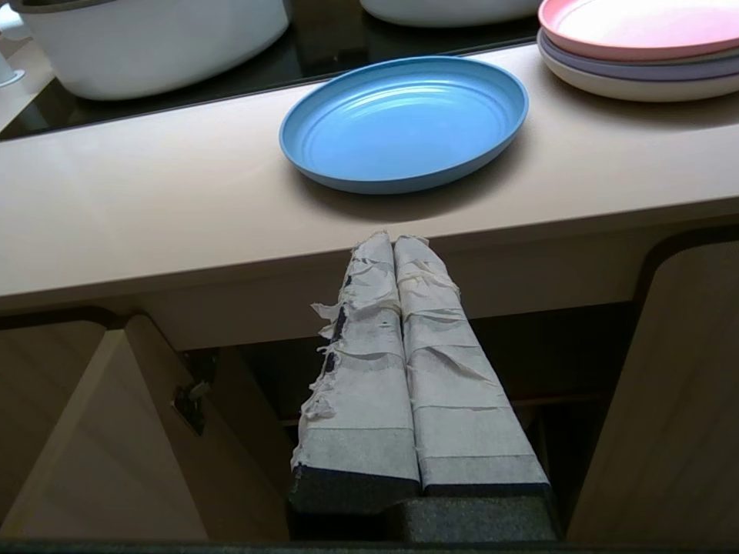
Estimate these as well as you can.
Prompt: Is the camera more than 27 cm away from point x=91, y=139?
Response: yep

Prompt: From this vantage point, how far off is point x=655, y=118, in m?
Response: Close to 0.380 m.

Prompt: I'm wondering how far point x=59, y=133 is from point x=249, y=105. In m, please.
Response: I get 0.234 m.

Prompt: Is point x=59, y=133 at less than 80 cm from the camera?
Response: yep

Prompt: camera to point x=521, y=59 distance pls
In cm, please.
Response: I'd say 48.5 cm.

